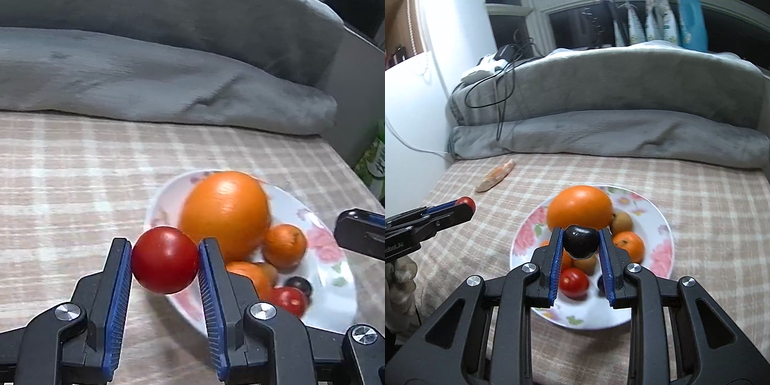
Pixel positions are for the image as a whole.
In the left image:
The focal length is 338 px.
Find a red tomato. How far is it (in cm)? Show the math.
Pixel: (165, 260)
Opposite edges: (165, 225), (165, 294)
Apparent size = 294 - 225 = 69 px
True size ≈ 2.4 cm
Depth = focal length · true size / apparent size = 338 · 2.4 / 69 = 11.8 cm
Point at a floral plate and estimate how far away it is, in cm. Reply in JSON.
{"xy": [333, 274], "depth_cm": 24.5}
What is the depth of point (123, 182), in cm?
28.9
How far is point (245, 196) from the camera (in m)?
0.219
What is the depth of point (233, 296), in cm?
8.6
